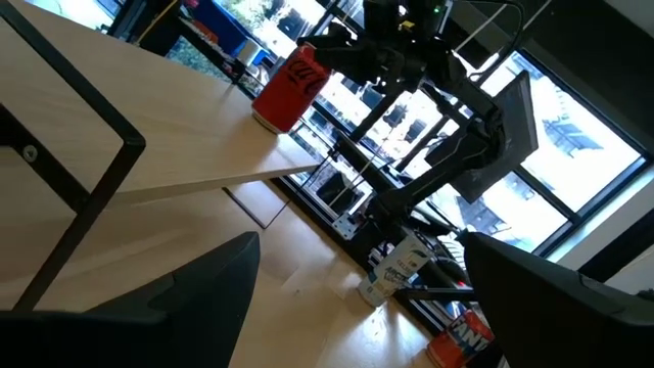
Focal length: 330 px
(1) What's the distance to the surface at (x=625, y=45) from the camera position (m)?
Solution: Roughly 2.967 metres.
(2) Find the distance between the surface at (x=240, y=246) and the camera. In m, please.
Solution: 0.093 metres or so.
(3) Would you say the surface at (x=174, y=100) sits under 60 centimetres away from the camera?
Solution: yes
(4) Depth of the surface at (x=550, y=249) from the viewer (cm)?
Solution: About 341.7 centimetres.
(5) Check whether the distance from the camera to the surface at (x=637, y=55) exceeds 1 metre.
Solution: yes
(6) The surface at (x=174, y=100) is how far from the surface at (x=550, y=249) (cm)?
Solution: roughly 402.6 centimetres
